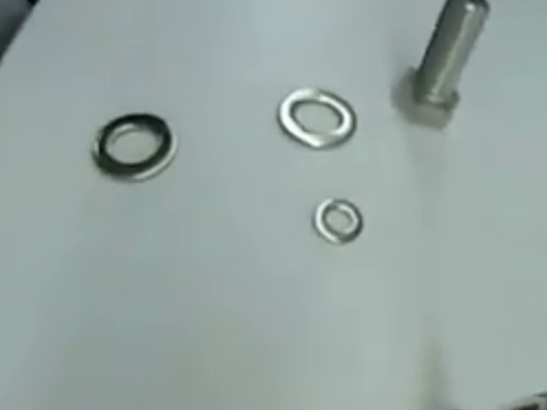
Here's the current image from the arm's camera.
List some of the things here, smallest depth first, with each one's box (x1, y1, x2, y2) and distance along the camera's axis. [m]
metal washer: [313, 198, 364, 245], 0.180 m
metal washer: [93, 112, 176, 181], 0.190 m
metal washer: [278, 88, 357, 150], 0.203 m

